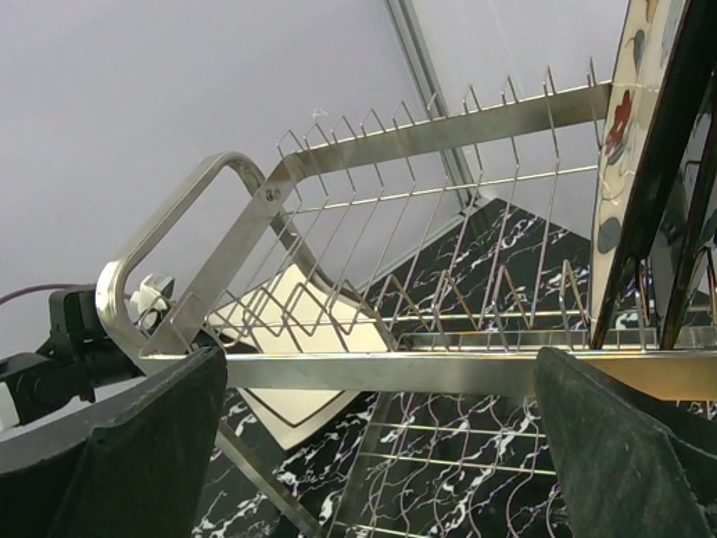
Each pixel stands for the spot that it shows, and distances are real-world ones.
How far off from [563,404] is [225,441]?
1.201ft

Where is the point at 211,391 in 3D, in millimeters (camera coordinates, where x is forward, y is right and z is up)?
(137, -37, -31)

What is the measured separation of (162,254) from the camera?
0.861m

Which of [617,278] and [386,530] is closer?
[617,278]

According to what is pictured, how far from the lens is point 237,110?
825 mm

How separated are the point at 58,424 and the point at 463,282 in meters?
0.791

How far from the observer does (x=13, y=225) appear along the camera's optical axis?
76.2 centimetres

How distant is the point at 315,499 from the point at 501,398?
0.859 feet

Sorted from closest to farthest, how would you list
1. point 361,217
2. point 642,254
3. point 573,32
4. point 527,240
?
point 642,254 → point 573,32 → point 527,240 → point 361,217

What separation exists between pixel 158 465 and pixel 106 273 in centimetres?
29.3

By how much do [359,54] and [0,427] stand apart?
690mm

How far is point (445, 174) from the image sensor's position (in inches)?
40.29

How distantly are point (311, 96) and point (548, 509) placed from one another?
665 mm

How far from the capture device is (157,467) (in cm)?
10.5

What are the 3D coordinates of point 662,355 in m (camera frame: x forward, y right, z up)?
(0.209, 0.121, -0.035)

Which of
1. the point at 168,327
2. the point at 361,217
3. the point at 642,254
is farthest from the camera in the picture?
the point at 361,217

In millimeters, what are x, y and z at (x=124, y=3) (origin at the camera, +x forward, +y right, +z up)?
(719, -300, 341)

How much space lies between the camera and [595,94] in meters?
0.387

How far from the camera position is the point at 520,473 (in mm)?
577

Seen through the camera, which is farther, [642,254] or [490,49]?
[490,49]

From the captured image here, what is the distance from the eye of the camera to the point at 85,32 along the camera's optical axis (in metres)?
0.714

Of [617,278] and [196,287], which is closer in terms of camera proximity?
[617,278]

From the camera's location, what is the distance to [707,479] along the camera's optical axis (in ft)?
0.218
